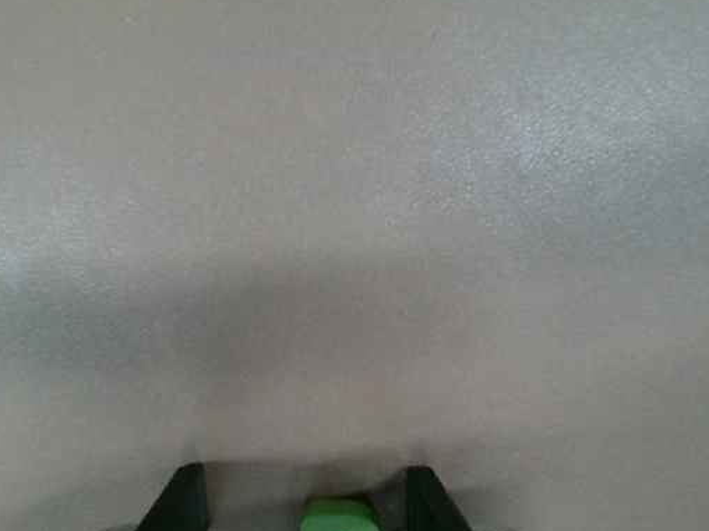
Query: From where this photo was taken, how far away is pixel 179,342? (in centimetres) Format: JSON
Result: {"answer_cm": 14.7}
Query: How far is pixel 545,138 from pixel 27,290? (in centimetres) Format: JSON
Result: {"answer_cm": 14.5}
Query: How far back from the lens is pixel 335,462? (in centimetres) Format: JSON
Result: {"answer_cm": 14.8}
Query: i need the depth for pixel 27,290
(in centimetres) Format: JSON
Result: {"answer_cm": 14.7}
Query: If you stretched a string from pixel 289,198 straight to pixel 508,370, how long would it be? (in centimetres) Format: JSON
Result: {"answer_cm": 7.5}
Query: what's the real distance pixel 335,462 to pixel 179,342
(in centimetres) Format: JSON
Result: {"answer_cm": 5.5}
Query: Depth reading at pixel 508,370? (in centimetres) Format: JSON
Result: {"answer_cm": 14.5}
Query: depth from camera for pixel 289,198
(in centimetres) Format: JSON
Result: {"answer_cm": 14.4}
